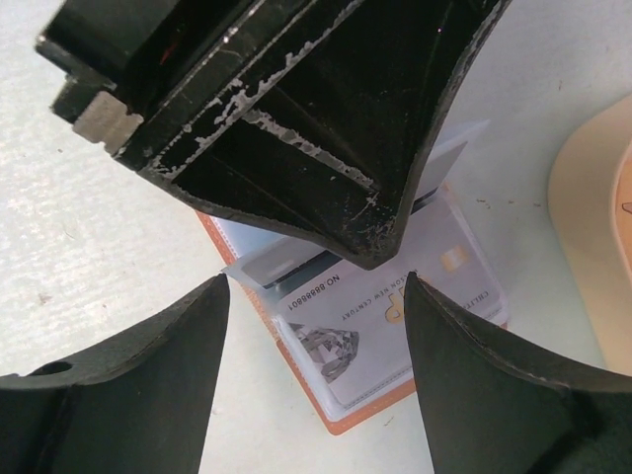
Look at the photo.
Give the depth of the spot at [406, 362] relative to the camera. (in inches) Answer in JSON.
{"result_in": 7.2}
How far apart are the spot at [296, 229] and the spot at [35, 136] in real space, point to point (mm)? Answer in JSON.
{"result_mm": 120}
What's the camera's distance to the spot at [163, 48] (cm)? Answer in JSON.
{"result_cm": 6.2}
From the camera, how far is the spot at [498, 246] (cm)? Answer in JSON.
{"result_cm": 21.0}
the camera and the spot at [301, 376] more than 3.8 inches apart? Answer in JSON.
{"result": true}
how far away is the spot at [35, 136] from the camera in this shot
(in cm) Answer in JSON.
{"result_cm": 16.1}
